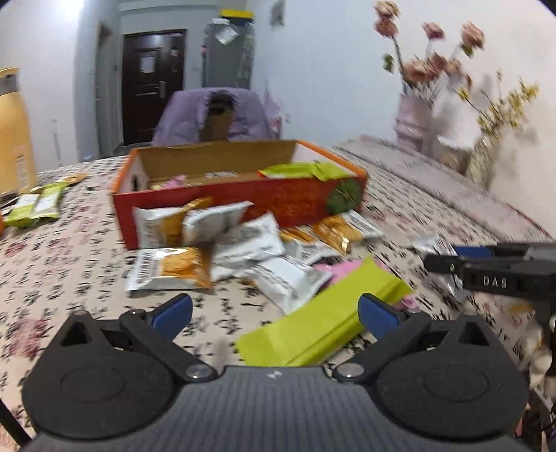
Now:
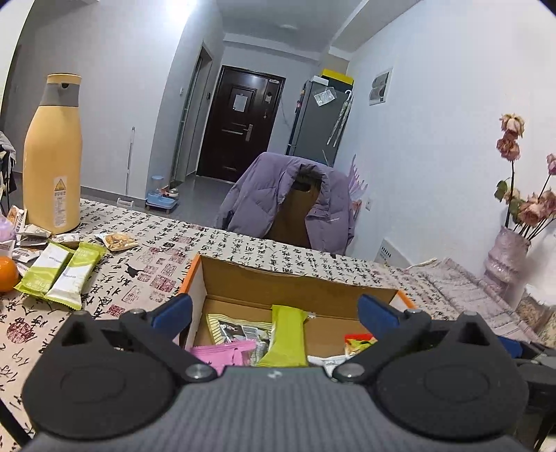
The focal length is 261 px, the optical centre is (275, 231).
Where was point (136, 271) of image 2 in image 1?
[93, 188]
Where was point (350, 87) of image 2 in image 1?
[250, 20]
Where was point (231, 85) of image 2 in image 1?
[136, 51]
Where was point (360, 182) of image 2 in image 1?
[276, 101]
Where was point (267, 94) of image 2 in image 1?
[172, 49]
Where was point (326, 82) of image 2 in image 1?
[226, 21]
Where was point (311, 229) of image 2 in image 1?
hidden
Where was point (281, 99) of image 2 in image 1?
[187, 50]
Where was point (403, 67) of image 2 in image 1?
out of view
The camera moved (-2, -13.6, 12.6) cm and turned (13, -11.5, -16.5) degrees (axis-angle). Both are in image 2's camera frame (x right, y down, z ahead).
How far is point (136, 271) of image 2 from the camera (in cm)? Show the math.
Match in image 1: (93, 188)
Lens distortion: too large to triangulate
Estimated depth ≈ 37.8 cm
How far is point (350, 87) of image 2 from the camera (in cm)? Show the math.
Match in image 1: (250, 20)
Lens distortion: too large to triangulate
Estimated depth ≈ 275.3 cm
